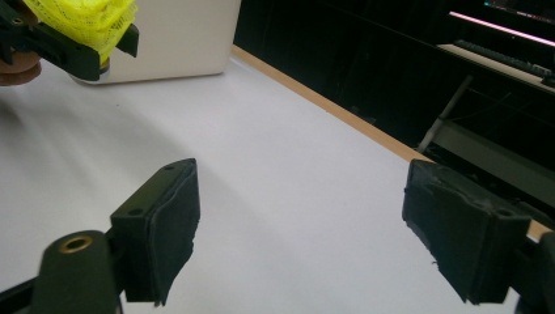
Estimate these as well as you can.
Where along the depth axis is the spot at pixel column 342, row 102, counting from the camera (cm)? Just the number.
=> 162.0
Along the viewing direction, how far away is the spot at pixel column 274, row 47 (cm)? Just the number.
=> 168.2
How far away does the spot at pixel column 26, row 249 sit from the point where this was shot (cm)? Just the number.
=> 18.8
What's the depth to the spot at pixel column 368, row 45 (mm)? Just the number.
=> 1440
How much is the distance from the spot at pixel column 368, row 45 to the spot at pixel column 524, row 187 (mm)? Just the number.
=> 1058
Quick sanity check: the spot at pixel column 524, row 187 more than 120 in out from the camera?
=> no
